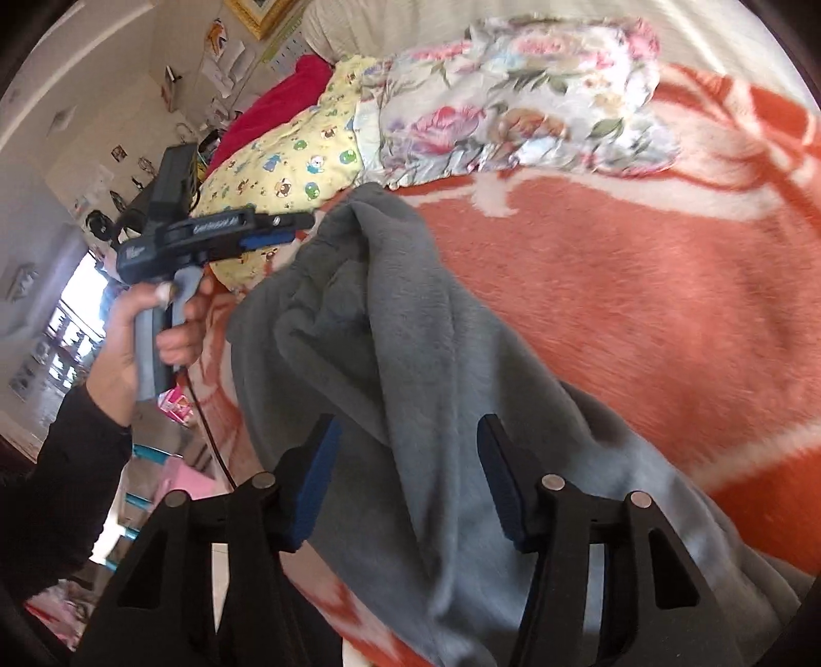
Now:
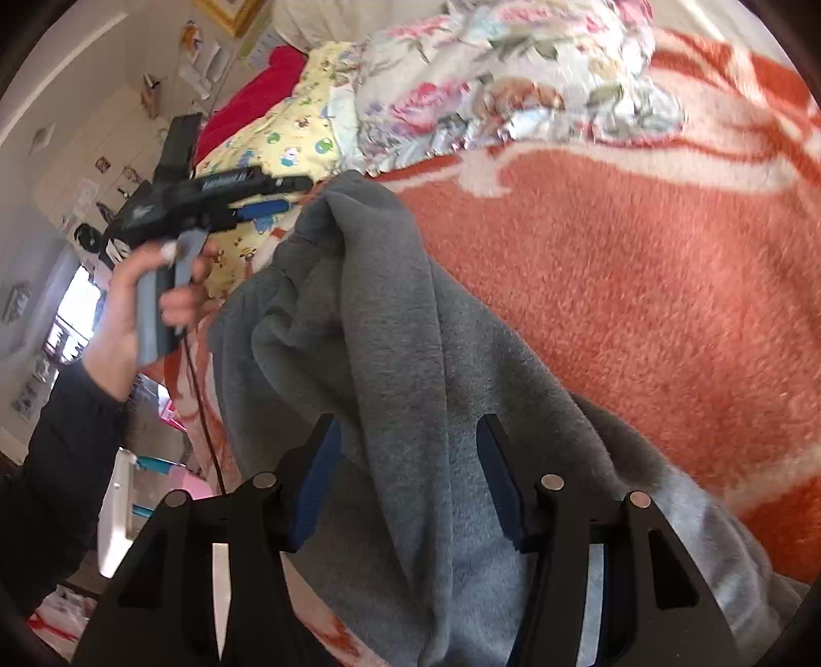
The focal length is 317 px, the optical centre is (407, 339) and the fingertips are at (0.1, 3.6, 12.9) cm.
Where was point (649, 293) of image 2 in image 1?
[630, 303]
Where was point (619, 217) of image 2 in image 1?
[608, 238]
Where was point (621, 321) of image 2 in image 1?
[603, 326]
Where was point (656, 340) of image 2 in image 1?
[632, 342]
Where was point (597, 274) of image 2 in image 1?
[586, 286]
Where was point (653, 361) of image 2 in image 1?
[630, 359]
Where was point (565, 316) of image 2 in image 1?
[556, 320]
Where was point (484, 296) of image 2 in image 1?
[489, 301]
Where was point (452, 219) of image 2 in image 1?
[464, 234]
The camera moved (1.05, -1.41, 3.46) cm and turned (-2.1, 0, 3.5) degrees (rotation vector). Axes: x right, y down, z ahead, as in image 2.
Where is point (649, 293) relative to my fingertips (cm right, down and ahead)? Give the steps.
Match in image 1: (630, 303)
Lens distortion: too large to triangulate
Estimated depth ≈ 14.6 cm
Right of the camera ≈ 14.4 cm
Down from the camera ≈ -2.7 cm
Offset = (right, down, depth) - fingertips = (14.4, -2.7, 14.6) - (0.1, 3.6, 12.9) = (14.3, -6.3, 1.7) cm
Is that point where the fingertips would close? no
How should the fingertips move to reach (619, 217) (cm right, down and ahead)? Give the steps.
Match in image 1: (608, 238)
Lens distortion: too large to triangulate
Estimated depth ≈ 17.1 cm
Right of the camera ≈ 14.6 cm
Down from the camera ≈ -8.4 cm
Offset = (right, down, depth) - fingertips = (14.6, -8.4, 17.1) - (0.1, 3.6, 12.9) = (14.5, -12.0, 4.2) cm
Is that point where the fingertips would close? no
